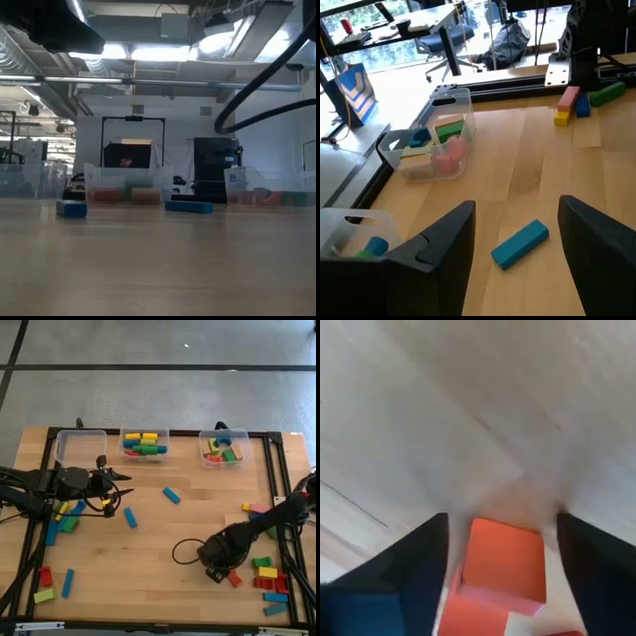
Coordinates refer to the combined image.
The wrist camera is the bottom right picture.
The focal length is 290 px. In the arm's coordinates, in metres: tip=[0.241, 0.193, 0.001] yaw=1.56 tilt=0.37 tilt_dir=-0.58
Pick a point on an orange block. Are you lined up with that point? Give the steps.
Orange block: at (498, 561)
Going straight down, the gripper lands at: (507, 524)
Offset right in the picture ≈ -0.001 m
Offset up in the picture ≈ -0.001 m
Picture right, in the arm's axes = (cos(yaw), sin(yaw)) = (cos(1.56), sin(1.56)) = (0.011, 1.000)
Picture up, in the arm's axes = (-sin(yaw), cos(yaw)) = (-1.000, 0.011)
Move = offset right * picture right + offset up * picture up = -0.001 * (0.011, 1.000) + (-0.001) * (-1.000, 0.011) = (0.001, -0.001) m
New position = tip + move = (0.241, 0.193) + (0.001, -0.001) = (0.242, 0.192) m
Distance to move = sqrt(0.001^2 + (-0.001)^2) = 0.001 m
Lined up (within 0.02 m)? 0.001 < 0.02, so yes
